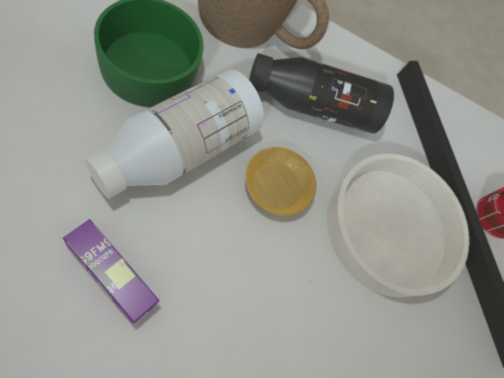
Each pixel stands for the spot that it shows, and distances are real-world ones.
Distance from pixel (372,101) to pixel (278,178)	4.0 in
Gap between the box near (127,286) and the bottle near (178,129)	0.7 in
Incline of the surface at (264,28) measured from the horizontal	82°
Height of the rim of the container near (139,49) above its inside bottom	1.4 in
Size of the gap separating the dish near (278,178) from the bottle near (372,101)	1.5 in
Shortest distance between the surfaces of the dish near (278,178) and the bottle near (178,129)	0.6 in
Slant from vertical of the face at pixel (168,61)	90°
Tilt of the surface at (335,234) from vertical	4°
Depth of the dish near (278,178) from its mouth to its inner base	0.4 in
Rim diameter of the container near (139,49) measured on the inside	3.0 in
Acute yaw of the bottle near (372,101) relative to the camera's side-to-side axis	9°
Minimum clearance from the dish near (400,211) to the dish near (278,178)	0.6 in
